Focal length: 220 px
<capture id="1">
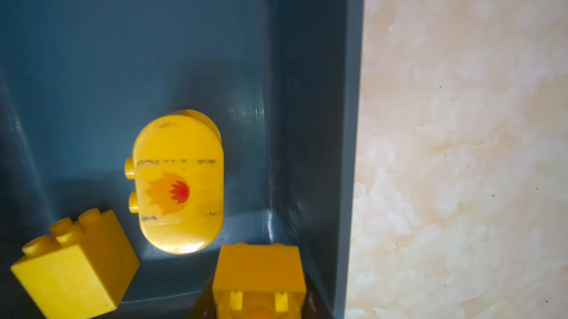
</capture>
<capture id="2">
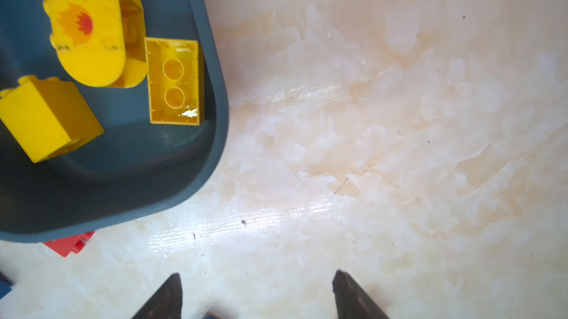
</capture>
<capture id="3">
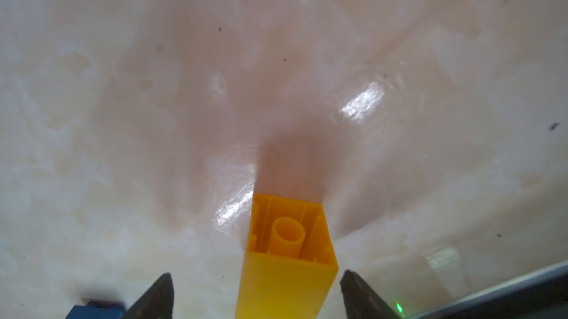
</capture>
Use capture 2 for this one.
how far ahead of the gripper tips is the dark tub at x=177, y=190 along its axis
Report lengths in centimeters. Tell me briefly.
The dark tub at x=177, y=190 is 3.7 centimetres ahead.
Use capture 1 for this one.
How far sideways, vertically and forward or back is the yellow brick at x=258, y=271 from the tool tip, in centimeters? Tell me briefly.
You'd move 0.1 centimetres right, 1.7 centimetres up and 0.6 centimetres back.
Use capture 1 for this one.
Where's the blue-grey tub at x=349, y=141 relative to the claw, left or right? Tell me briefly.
That's right.
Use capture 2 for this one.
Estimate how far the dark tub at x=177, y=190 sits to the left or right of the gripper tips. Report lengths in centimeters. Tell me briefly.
Probably 4.1 centimetres left.
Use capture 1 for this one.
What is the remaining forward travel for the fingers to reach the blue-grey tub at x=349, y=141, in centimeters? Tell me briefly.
0.7 centimetres in the pointing direction.
